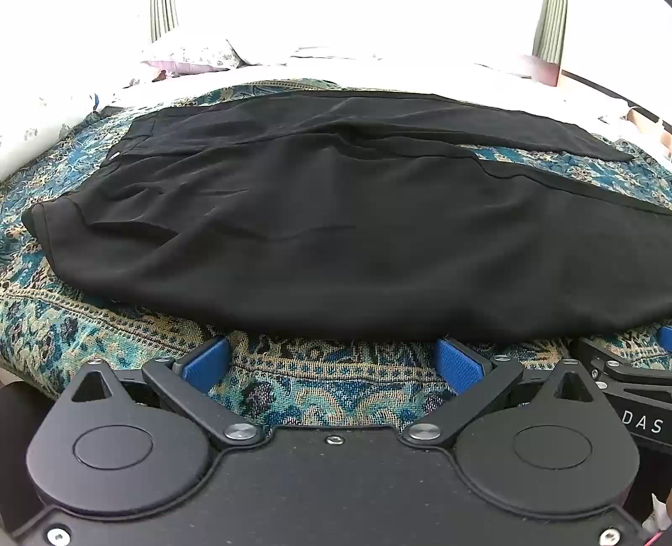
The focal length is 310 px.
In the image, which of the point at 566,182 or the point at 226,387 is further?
the point at 566,182

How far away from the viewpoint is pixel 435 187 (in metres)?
0.250

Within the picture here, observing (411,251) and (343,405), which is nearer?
(343,405)

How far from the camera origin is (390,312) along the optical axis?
16.0 centimetres

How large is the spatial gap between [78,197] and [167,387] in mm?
262

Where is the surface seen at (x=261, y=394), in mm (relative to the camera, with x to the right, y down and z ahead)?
(-35, 62, 136)

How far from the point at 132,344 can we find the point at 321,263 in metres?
0.124

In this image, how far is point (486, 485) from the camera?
4.0 cm

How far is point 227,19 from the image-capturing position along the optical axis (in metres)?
0.808

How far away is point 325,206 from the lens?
8.88 inches

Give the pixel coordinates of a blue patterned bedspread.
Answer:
(318, 378)

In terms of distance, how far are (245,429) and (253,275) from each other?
12.5 cm

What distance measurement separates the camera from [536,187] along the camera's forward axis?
0.861 ft

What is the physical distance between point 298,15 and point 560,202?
171.7cm

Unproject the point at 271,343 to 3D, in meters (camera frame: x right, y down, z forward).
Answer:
(-0.033, 0.042, 0.156)

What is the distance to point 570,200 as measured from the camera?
252 millimetres

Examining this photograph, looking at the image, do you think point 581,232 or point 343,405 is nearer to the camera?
point 343,405

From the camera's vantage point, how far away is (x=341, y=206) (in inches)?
8.86
